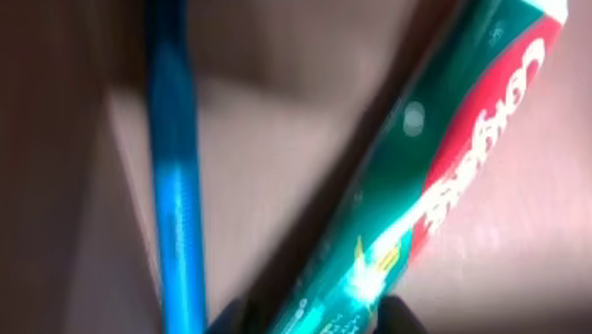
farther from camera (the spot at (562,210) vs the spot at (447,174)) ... the spot at (562,210)
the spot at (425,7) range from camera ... 13 centimeters
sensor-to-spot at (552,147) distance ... 14 centimeters
